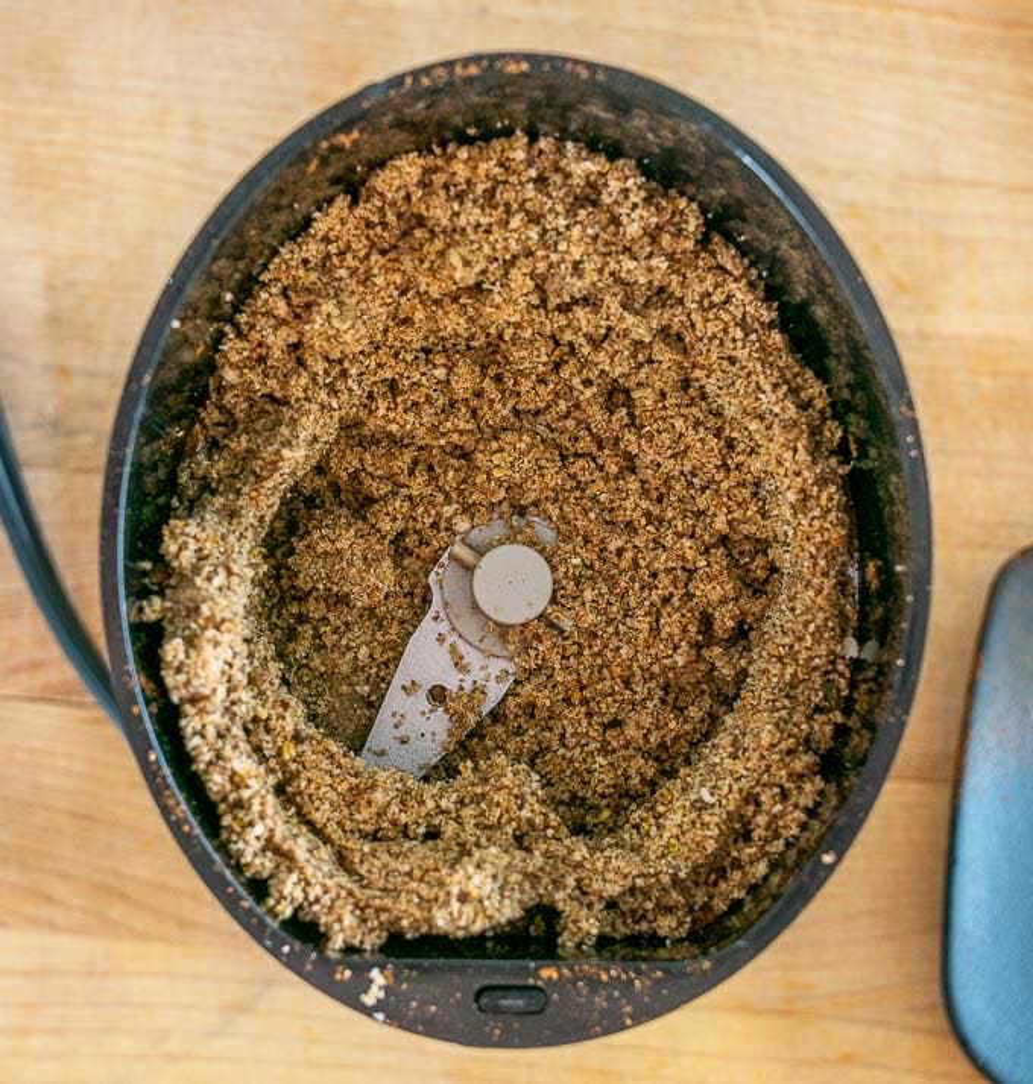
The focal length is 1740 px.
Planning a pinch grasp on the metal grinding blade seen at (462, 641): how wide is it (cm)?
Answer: 1.3cm wide.
